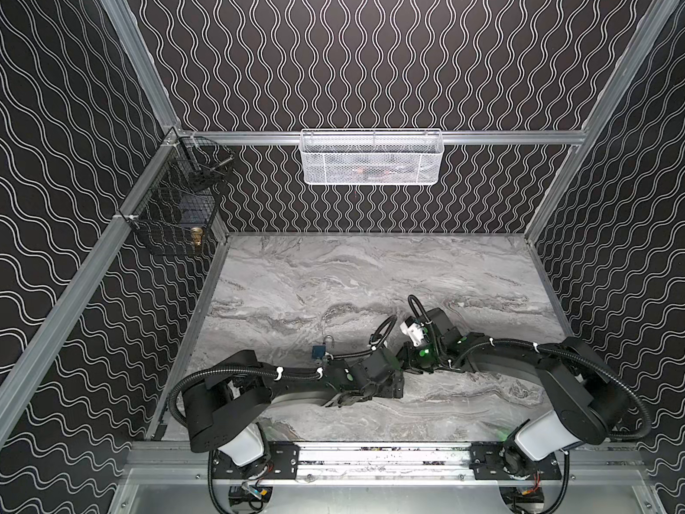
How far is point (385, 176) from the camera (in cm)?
91.2
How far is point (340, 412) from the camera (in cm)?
83.1
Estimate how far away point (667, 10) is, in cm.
70.1
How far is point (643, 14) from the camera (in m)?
0.734
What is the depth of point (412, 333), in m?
0.850
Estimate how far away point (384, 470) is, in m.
0.749
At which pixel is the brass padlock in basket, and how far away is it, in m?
(196, 232), 0.826 m
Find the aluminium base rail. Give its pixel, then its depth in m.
(316, 464), 0.768 m
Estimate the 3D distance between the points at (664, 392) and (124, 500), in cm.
120.3
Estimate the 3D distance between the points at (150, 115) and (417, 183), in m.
0.737
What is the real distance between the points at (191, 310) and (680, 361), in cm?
127.1
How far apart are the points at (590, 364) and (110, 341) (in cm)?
89.3
